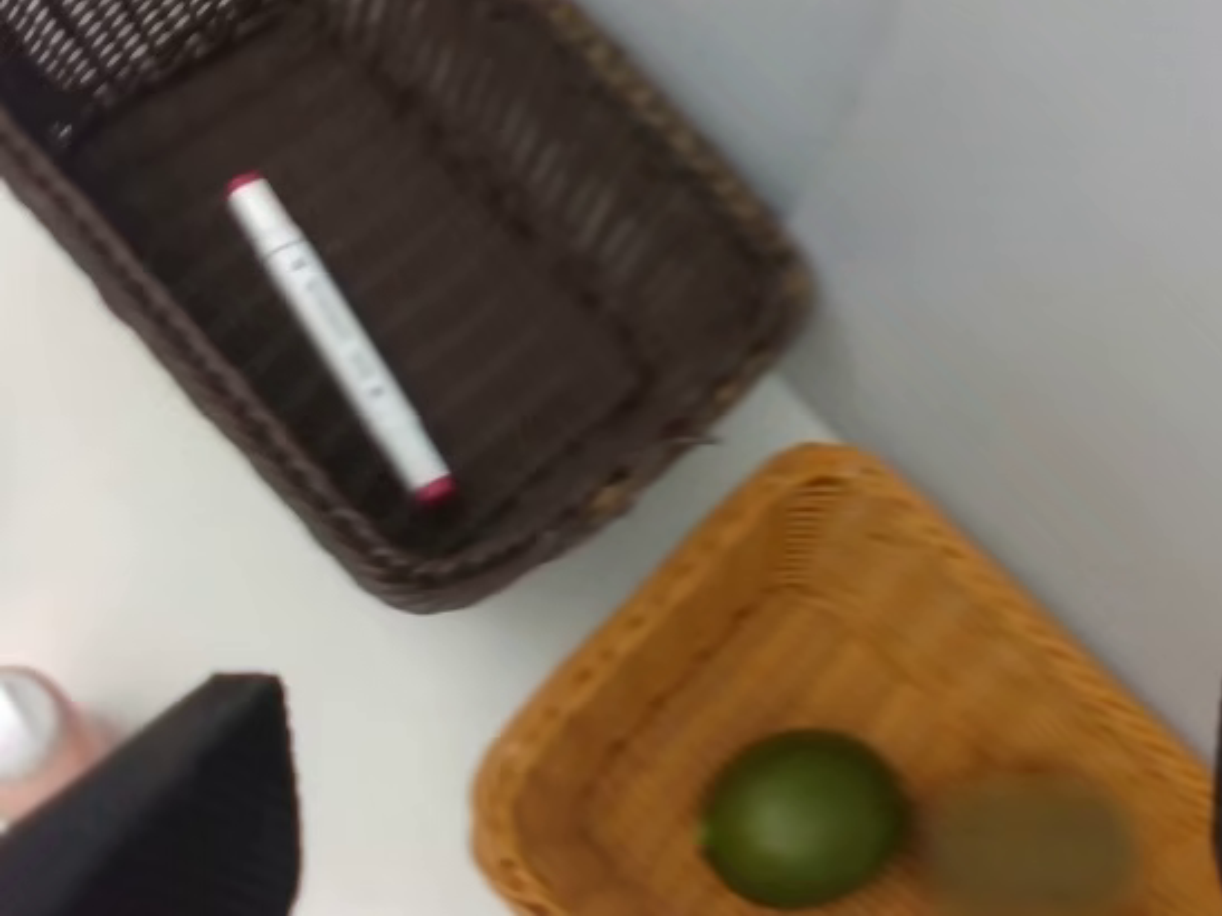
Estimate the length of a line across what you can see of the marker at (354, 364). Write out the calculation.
True size ≈ 15.2 cm
Edge pixels: (237, 177), (439, 499)
Size in pixels = √((439 − 237)² + (499 − 177)²) = 380 px
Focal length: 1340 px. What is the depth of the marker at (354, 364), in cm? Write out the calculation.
Depth = focal length × true size / size in pixels = 1340 × 15.2 / 380 = 53.6 cm
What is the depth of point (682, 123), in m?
0.484
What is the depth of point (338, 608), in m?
0.496
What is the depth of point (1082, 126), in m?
0.355
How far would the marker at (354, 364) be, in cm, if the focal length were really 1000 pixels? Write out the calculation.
Depth = focal length × true size / size in pixels = 1000 × 15.2 / 380 = 40.0 cm
